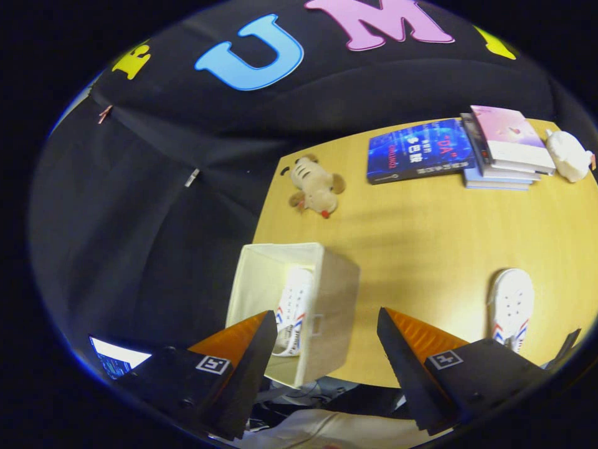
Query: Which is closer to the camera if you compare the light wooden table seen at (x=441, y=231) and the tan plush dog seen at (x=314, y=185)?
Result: The light wooden table.
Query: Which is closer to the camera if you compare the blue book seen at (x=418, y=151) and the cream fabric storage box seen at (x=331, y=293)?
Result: The cream fabric storage box.
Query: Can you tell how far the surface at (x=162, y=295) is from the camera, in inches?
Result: 29.2 in.
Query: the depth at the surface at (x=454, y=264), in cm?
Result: 28.9 cm.
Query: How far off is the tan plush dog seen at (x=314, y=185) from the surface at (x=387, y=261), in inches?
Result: 11.5 in.
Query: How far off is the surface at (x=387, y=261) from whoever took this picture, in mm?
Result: 383 mm.
